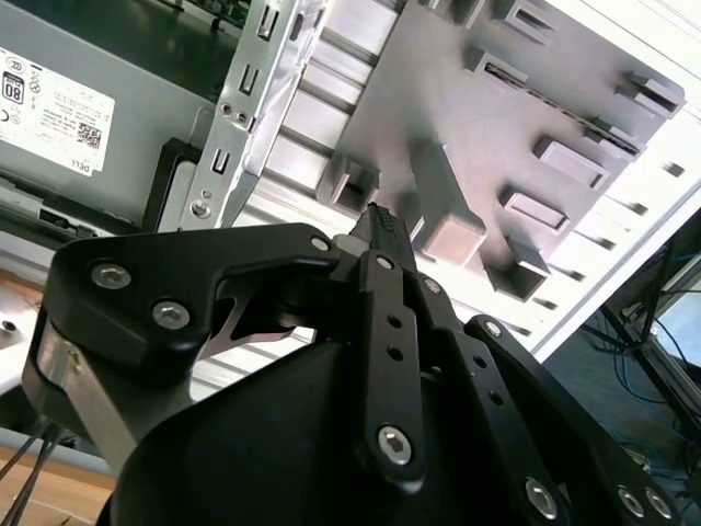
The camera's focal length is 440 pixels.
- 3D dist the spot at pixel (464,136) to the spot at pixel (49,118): 27 cm.
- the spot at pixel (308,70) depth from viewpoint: 33 cm.
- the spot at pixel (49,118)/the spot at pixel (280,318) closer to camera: The spot at pixel (280,318).
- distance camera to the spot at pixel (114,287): 8 cm.
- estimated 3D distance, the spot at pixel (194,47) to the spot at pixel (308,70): 8 cm.
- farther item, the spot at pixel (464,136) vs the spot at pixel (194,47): The spot at pixel (464,136).
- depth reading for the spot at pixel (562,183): 36 cm.
